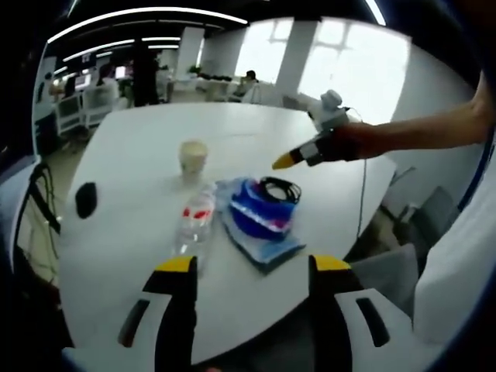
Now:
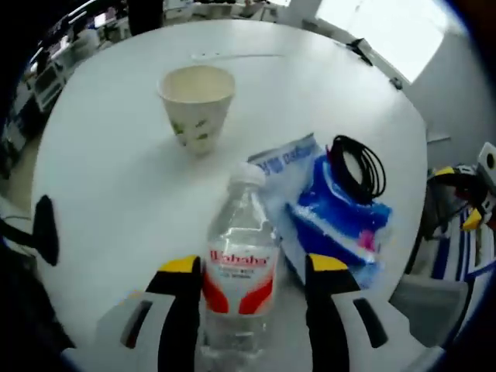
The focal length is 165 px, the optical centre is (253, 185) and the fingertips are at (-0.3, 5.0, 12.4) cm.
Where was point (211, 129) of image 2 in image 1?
[196, 169]
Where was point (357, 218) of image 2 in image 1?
[269, 210]
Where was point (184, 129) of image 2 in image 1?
[187, 167]
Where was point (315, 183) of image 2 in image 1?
[243, 192]
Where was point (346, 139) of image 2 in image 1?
[275, 179]
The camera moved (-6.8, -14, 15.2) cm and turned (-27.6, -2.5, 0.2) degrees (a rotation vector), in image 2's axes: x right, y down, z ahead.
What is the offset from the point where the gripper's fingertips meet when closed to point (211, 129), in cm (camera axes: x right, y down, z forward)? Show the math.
Same point in image 1: (196, 169)
Lens distortion: small
Corrected for the turn = (196, 169) rotated by (27.6, 2.5, -0.2) degrees = (194, 79)
Parallax in y = 79 - 129 = -50 px
Pixels from centre = 79 - 185 = -106 px
Depth = (focal length * move down - pixels from centre * move ahead) / parallax = (165 * (-14) - (-106) * 15.2) / (-50) = (-2310 - (-1611.2)) / (-50) = -698.8 / (-50) = 14.0 cm
Right of the camera: about -3.8 cm
Down from the camera: about -5.1 cm
From the fingertips = (right, down, depth) - fingertips = (-3.8, -5.1, 14.0) - (-0.3, 5.0, 12.4) = (-3.5, -10.1, 1.6) cm
Between the fingers? no
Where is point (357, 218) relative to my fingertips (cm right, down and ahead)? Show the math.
Same point in image 1: (269, 210)
Lens distortion: noticeable, but triangulation still works here
Corrected for the turn = (269, 210) rotated by (27.6, 2.5, -0.2) degrees = (277, 128)
Parallax in y = 128 - 218 = -90 px
Pixels from centre = 128 - 185 = -57 px
Depth = (focal length * move down - pixels from centre * move ahead) / parallax = (165 * (-14) - (-57) * 15.2) / (-90) = (-2310 - (-866.4)) / (-90) = -1443.6 / (-90) = 16.0 cm
Right of the camera: about 12.0 cm
Down from the camera: about 3.9 cm
From the fingertips = (right, down, depth) - fingertips = (12.0, 3.9, 16.0) - (-0.3, 5.0, 12.4) = (12.3, -1.1, 3.6) cm
Between the fingers? no
